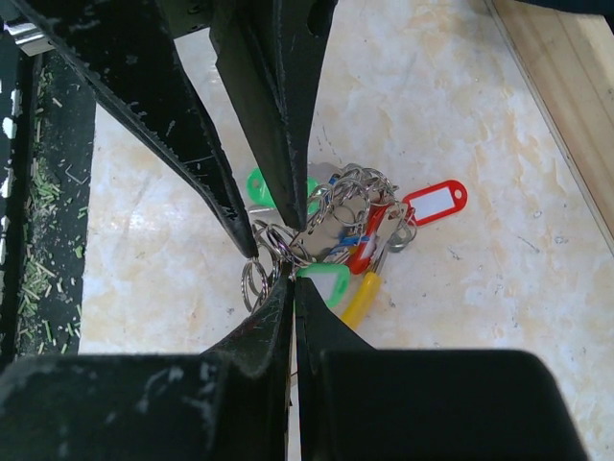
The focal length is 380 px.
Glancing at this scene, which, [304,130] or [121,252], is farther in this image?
[121,252]

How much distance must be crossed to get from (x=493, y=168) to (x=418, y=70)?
0.084 metres

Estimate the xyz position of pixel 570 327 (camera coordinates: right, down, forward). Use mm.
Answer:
(183, 65, 259)

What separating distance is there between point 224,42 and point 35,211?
7.51 inches

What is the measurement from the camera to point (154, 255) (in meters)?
0.222

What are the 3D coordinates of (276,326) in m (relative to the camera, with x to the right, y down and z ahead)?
(-0.007, 0.023, 0.093)

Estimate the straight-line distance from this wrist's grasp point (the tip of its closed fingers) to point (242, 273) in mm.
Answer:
87

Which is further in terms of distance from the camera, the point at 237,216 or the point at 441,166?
the point at 441,166

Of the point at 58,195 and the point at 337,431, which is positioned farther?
the point at 58,195

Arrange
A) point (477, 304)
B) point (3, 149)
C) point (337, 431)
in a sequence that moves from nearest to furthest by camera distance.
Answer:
point (337, 431) → point (3, 149) → point (477, 304)

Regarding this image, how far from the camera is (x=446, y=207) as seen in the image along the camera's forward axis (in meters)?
0.248

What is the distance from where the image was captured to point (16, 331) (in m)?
0.223

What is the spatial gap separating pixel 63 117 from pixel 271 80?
203mm

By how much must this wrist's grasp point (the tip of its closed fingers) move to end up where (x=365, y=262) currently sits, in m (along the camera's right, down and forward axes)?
(0.038, -0.003, 0.075)

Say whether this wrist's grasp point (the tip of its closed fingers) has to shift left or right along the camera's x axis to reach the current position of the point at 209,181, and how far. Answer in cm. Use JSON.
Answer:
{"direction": "left", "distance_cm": 2.3}

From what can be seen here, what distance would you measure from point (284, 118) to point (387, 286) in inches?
6.48

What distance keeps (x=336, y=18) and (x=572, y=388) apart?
0.297 meters

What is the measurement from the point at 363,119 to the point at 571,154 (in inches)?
5.82

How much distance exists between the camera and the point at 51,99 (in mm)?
233

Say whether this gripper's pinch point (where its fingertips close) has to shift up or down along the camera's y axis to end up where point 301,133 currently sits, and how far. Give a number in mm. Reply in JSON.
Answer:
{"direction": "up", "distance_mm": 49}

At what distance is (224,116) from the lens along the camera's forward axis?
23.1 centimetres

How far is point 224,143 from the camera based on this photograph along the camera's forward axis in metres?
0.231

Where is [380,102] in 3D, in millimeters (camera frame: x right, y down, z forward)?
(48, -86, 246)

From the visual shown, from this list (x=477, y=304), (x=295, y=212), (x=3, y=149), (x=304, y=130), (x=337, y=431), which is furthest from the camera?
(x=477, y=304)

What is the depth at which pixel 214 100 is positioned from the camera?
231 mm

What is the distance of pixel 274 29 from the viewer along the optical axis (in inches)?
3.18

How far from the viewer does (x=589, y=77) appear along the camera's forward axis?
8.69 inches
